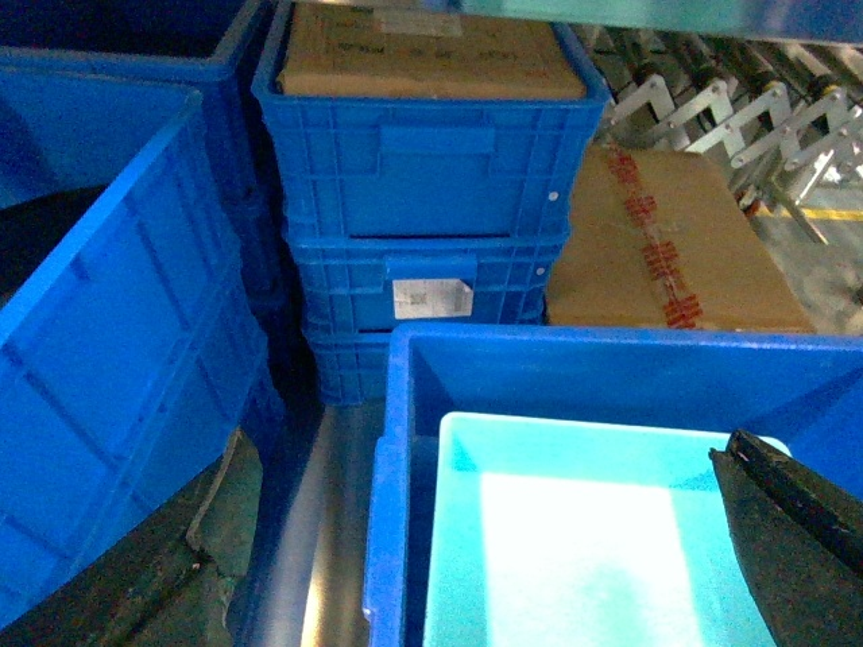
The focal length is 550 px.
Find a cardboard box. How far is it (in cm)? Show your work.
Pixel: (345, 50)
Edges: (288, 49), (565, 59)
Apparent size = sqrt((565 - 288)**2 + (59 - 49)**2) = 277 px
True size ~ 27.4 cm
Distance = focal length * true size / apparent size = 550 * 27.4 / 277 = 54.4 cm
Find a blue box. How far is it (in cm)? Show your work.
Pixel: (372, 167)
Edges: (264, 117), (586, 143)
Apparent size = sqrt((586 - 264)**2 + (143 - 117)**2) = 323 px
True size ~ 29.7 cm
Distance = focal length * true size / apparent size = 550 * 29.7 / 323 = 50.6 cm
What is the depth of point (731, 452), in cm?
9.8
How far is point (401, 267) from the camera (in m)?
0.594
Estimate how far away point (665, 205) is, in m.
0.903
